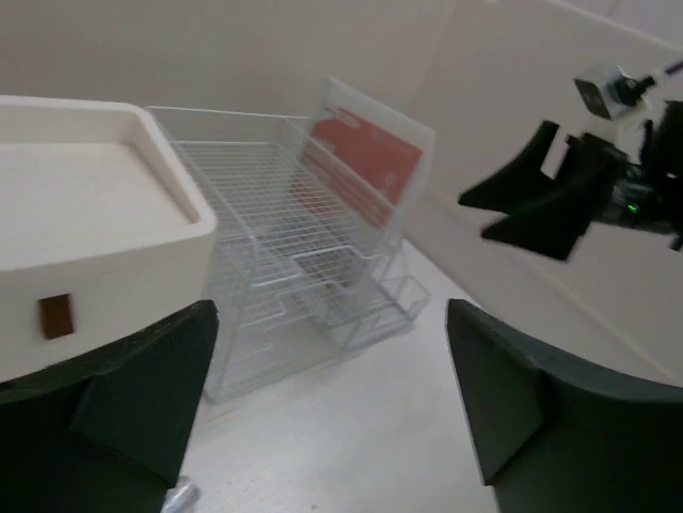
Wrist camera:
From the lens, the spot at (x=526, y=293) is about 82.6 cm away.
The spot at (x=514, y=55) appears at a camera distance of 75.9 cm.
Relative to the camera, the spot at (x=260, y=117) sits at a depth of 64.2 cm.
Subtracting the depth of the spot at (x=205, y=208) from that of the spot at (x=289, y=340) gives 26.0 cm.
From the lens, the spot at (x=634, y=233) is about 67.7 cm away.
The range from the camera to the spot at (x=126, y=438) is 8.9 cm.
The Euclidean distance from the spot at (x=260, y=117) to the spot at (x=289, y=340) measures 34.6 cm.
